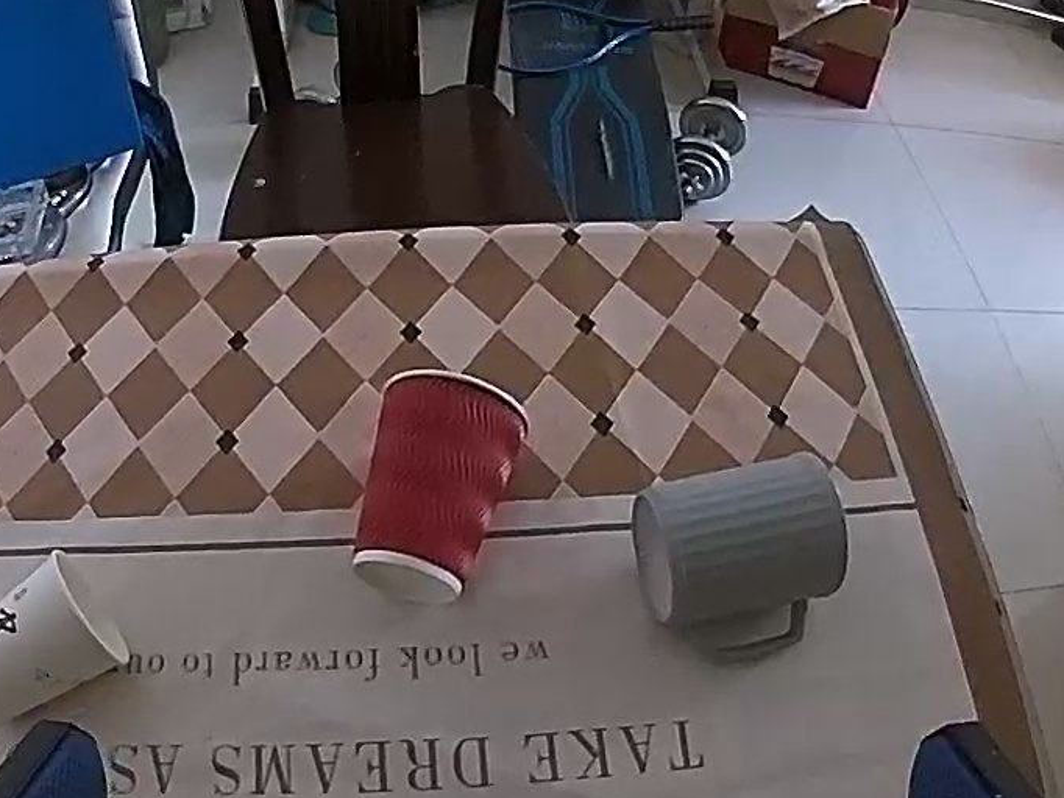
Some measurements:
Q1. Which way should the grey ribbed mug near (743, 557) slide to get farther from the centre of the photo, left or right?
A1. right

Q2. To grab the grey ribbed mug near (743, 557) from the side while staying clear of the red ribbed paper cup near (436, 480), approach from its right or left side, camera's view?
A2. right

